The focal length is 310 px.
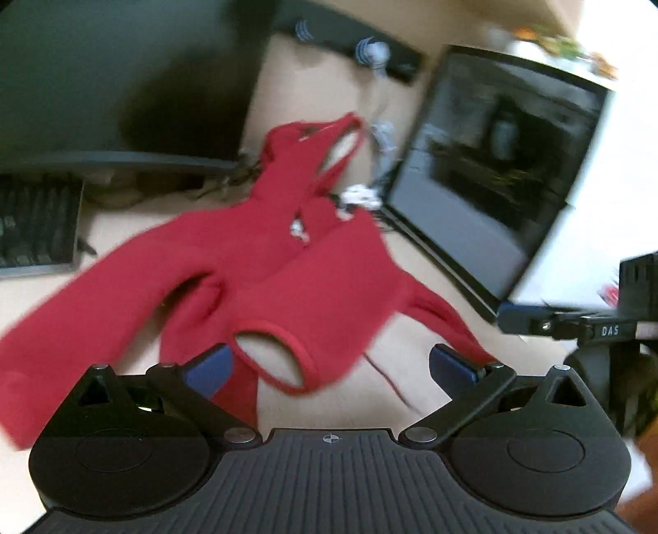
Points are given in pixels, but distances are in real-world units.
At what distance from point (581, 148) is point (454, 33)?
419mm

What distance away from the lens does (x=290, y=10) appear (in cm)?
37.0

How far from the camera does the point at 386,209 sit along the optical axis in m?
0.656

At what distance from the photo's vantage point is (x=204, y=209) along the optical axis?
467 millimetres

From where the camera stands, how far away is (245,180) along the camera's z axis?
0.536 m

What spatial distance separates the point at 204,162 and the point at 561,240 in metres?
0.499

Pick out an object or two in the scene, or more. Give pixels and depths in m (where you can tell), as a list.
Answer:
- black strip (353, 45): 0.456 m
- red hoodie (262, 262)
- laptop (493, 180): 0.460 m
- tabletop (329, 406): 0.267 m
- keyboard (37, 229)
- bench (395, 381): 0.317 m

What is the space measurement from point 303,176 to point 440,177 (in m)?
0.283

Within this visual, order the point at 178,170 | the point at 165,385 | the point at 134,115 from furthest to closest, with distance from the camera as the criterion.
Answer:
the point at 178,170 → the point at 134,115 → the point at 165,385

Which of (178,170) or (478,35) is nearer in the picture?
(178,170)

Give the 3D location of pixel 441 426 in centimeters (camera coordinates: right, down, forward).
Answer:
(2.6, 3.7, 6.3)

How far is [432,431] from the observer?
0.202 feet

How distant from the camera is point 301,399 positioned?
10.40 inches

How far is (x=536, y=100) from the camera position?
34.6cm

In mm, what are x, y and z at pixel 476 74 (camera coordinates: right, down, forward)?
(265, -360, 430)

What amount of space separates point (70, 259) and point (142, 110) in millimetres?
174

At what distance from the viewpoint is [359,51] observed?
18.29 inches

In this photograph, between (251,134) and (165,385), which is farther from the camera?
(251,134)
